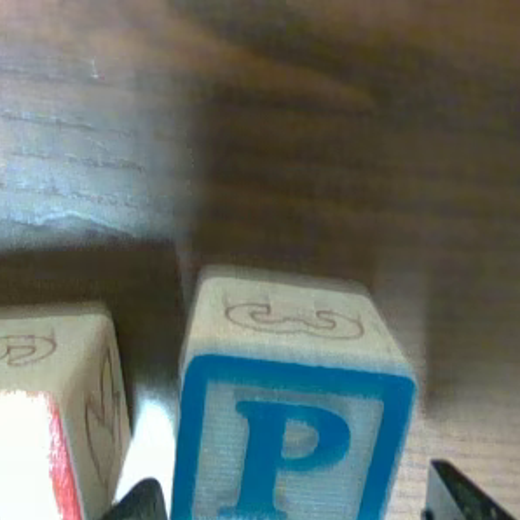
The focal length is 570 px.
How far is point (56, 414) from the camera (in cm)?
7.4
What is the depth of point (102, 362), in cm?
9.3
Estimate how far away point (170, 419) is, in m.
0.108
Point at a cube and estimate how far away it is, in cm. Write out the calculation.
Location: (295, 369)
Opposite edges: (181, 398), (406, 427)
Apparent size = √((406 - 181)² + (427 - 398)²) = 227 px
Actual size ≈ 3.1 cm
Depth = focal length · actual size / apparent size = 570 · 3.1 / 227 = 7.8 cm
